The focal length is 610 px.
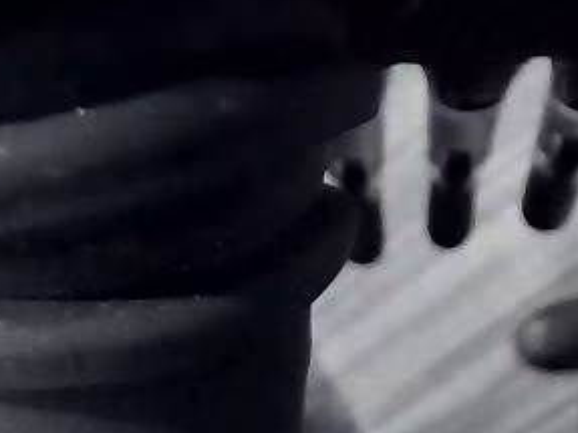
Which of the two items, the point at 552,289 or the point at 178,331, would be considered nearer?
the point at 178,331

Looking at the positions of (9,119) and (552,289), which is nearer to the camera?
(9,119)

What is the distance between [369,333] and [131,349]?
574 millimetres

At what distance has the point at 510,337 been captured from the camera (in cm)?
54.2

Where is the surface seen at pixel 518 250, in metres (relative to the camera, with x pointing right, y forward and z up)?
(0.217, 0.550, -0.030)

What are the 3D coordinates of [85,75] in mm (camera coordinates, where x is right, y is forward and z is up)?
(-14, 49, 10)

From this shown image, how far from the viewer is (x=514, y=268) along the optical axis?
1.803ft

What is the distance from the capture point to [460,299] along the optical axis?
57.0 centimetres

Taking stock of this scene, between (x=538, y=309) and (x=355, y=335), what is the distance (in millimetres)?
189

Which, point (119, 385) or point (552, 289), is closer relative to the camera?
point (119, 385)

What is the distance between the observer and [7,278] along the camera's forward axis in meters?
0.056

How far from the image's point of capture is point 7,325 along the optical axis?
0.184 ft

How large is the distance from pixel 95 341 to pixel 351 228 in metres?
0.030

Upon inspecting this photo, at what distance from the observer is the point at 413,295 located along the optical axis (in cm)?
59.4

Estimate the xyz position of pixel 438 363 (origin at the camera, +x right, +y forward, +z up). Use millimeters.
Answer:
(146, 573, -144)

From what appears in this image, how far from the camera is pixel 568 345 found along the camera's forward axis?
0.483 m

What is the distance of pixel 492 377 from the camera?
545 mm

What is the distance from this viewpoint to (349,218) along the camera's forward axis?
0.071 m

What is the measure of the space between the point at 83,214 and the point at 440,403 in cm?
57.0

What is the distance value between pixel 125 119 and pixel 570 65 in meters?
0.096
